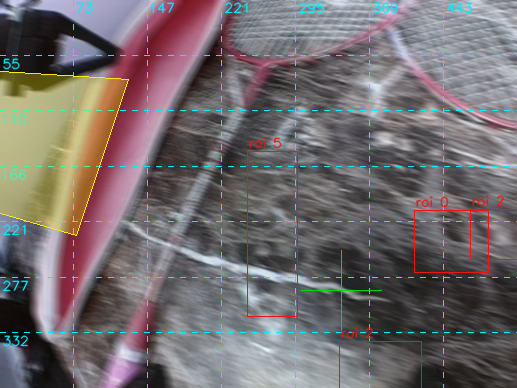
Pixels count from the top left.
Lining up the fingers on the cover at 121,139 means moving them 17.1 centimetres left and 4.1 centimetres up.
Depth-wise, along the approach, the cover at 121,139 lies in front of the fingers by 23.2 centimetres.
